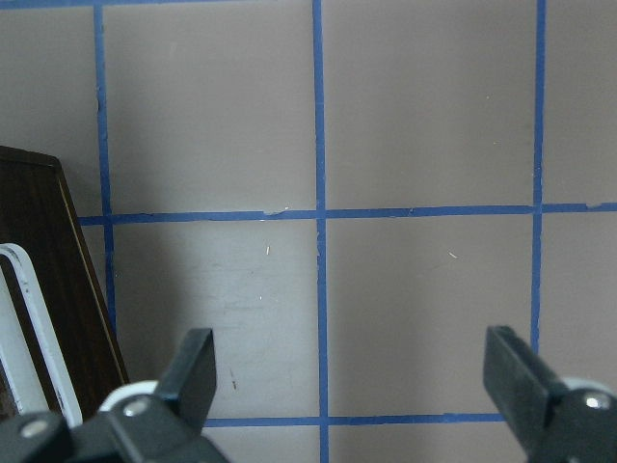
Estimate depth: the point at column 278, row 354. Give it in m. About 0.508 m
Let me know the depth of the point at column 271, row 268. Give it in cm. About 50.1 cm
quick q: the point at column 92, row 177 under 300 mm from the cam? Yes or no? No
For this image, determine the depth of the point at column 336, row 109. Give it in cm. About 48.8 cm
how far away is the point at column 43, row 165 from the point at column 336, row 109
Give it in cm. About 31.1 cm
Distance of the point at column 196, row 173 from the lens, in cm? About 49.4 cm
